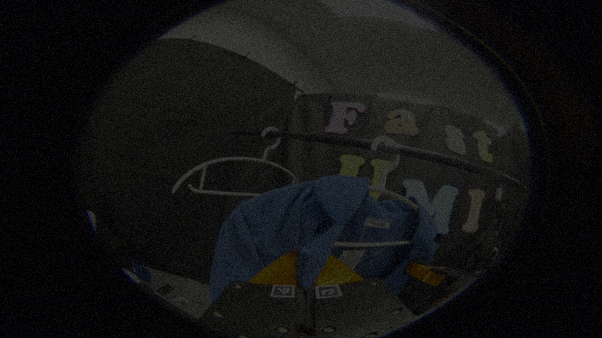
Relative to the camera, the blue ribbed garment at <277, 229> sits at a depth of sixteen centimetres.
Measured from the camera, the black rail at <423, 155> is eighteen centimetres away.
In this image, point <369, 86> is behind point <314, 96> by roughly one hundred fourteen centimetres.
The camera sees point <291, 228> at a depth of fifteen centimetres.
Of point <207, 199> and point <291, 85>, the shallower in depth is point <207, 199>.
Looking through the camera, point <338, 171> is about ninety-four centimetres away.
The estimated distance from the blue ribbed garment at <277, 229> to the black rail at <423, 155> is twenty-five centimetres.
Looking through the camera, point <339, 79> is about two hundred forty centimetres away.
